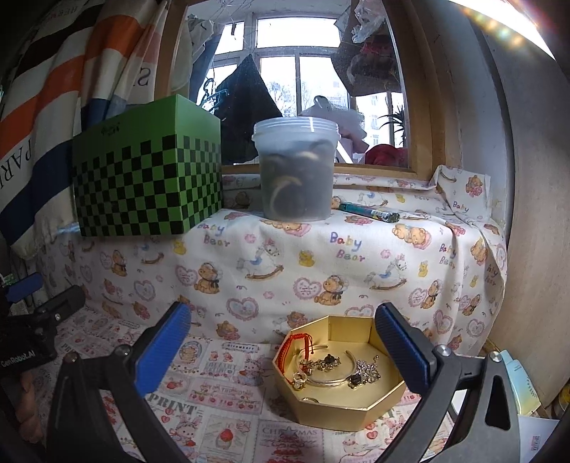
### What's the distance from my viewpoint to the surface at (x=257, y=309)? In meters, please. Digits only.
0.229

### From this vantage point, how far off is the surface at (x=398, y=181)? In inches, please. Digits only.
11.5

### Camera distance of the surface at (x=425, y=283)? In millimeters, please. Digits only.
207

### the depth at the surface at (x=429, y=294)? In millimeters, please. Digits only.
214

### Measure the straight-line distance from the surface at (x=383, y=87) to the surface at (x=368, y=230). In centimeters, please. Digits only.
151.6

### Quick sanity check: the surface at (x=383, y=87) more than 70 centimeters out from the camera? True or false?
true

